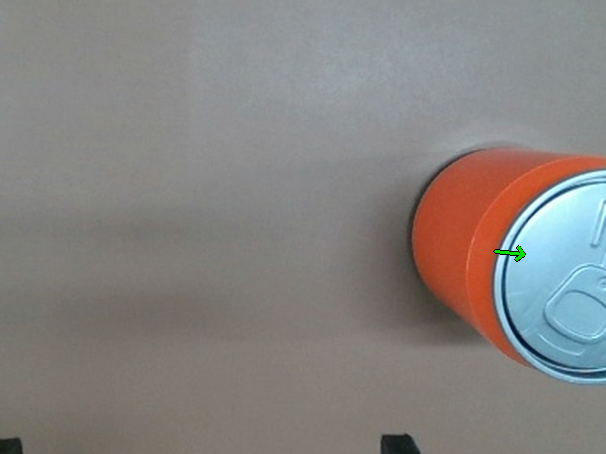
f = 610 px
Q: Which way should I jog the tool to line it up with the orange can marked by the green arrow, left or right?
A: right
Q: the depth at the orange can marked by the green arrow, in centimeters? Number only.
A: 44.4
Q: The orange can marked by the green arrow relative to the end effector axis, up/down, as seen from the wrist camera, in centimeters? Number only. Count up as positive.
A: 0.5
